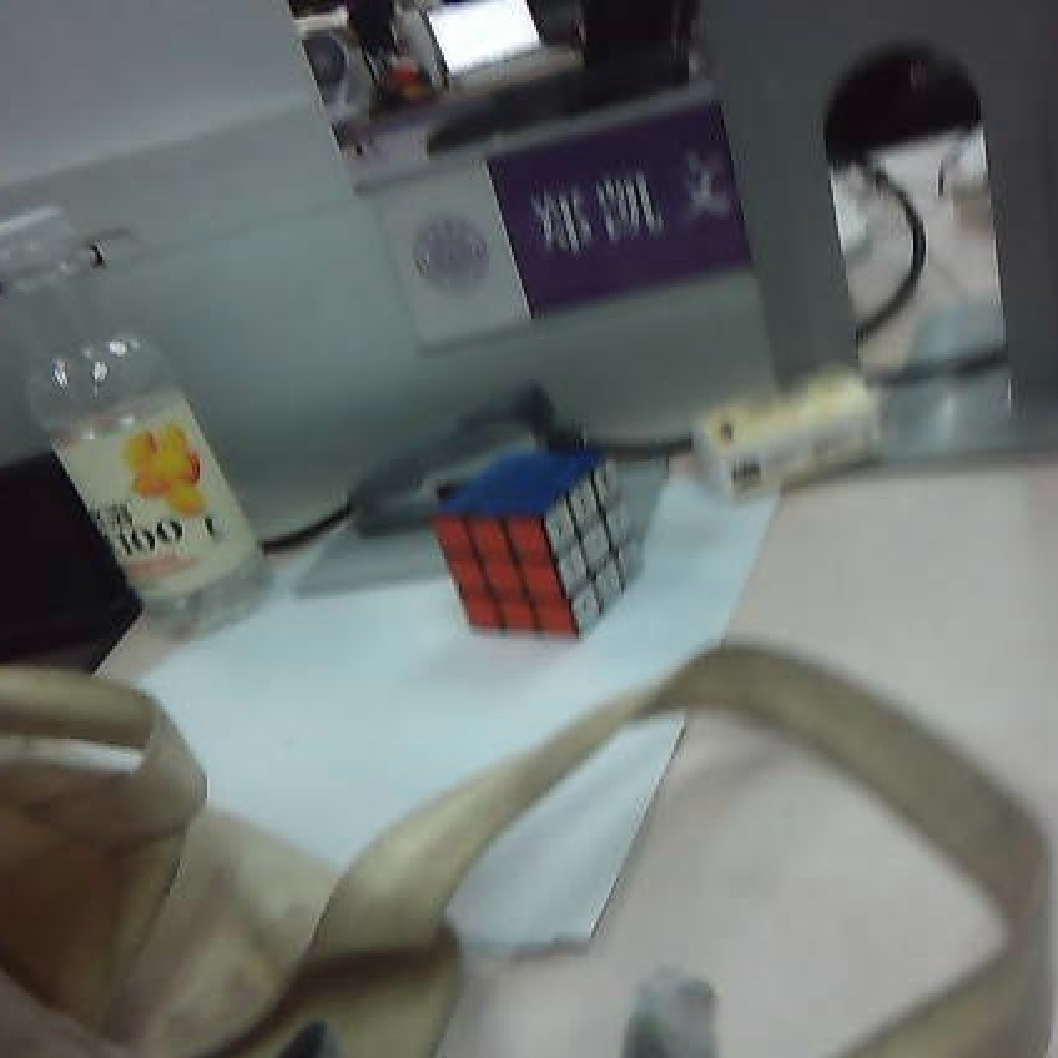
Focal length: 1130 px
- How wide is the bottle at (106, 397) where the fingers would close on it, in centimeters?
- 6.3 centimetres
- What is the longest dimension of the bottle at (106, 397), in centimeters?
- 20.3 centimetres
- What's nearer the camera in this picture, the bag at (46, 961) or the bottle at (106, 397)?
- the bag
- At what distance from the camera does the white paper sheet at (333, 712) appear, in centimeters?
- 46.4 centimetres
